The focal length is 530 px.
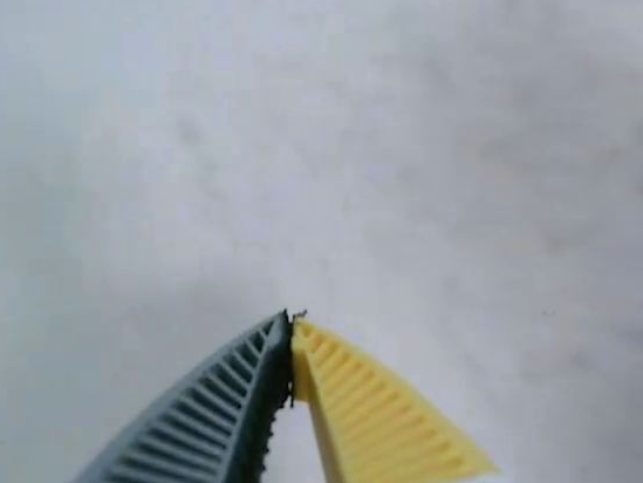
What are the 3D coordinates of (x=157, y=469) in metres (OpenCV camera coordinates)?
(-0.026, 0.036, 0.083)

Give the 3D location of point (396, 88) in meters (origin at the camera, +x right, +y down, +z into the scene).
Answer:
(0.024, -0.049, 0.171)

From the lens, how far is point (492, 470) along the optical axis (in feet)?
0.279

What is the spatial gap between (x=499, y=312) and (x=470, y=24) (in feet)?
0.304

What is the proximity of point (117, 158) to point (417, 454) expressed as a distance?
140mm

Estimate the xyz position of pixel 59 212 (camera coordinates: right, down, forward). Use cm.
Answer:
(-8.8, -1.0, 18.0)

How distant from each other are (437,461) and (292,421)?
0.251 feet

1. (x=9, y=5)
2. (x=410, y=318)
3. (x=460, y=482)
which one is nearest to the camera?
(x=460, y=482)

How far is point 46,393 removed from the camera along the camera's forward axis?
0.554 feet

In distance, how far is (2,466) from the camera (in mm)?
167

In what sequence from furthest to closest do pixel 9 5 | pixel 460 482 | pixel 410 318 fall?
pixel 9 5
pixel 410 318
pixel 460 482

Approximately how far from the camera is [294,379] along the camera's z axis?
4.71 inches

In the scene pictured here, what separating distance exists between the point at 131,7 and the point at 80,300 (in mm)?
105

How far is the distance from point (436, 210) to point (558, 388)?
6.1 centimetres

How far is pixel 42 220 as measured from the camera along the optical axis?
0.180 m

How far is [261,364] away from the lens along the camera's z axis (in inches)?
4.24

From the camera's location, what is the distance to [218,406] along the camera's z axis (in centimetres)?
9.6

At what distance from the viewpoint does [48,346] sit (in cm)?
17.2

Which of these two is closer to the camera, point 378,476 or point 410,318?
point 378,476

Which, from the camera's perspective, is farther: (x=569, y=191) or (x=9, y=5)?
(x=9, y=5)

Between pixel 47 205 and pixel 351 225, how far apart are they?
104mm

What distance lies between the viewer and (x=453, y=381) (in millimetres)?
152

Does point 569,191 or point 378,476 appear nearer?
point 378,476
